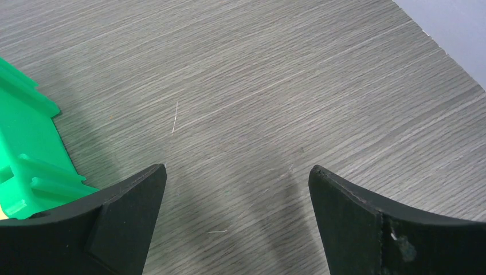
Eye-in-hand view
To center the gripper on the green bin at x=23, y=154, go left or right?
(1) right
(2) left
2
